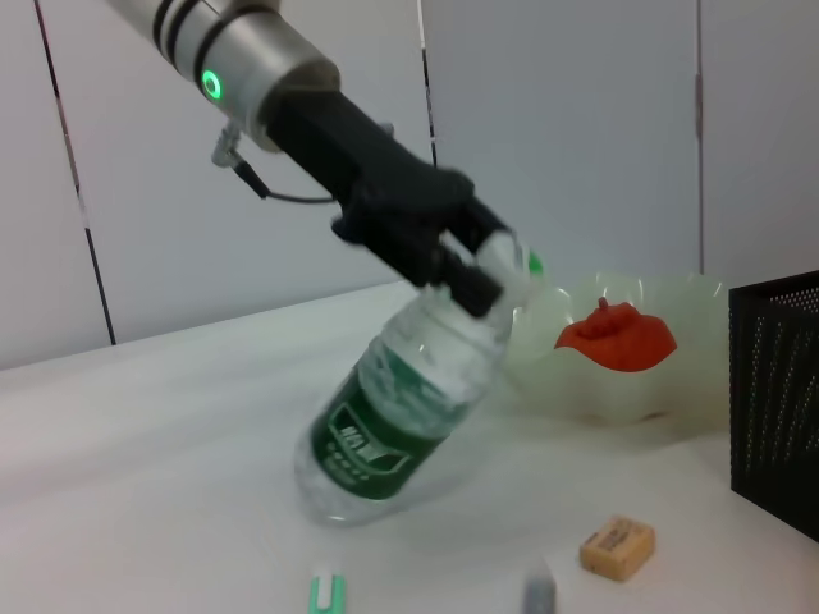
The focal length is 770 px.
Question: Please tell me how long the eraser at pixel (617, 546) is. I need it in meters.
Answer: About 0.035 m

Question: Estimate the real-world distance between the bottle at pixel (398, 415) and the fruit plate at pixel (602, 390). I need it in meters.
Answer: About 0.161 m

